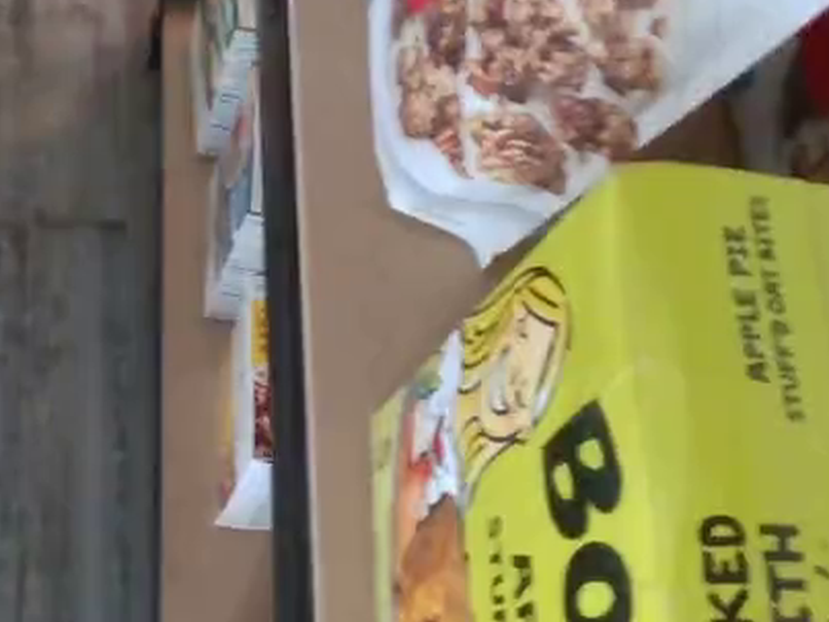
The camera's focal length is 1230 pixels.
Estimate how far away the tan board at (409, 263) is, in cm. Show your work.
Physical size ≈ 5.3 cm
Edge pixels: (301, 268), (473, 261)
Size in pixels = √((473 - 301)² + (268 - 261)²) = 172 px
Depth = focal length × physical size / size in pixels = 1230 × 5.3 / 172 = 37.9 cm
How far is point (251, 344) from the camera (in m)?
0.830
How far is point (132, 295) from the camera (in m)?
1.118
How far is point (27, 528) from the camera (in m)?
1.019
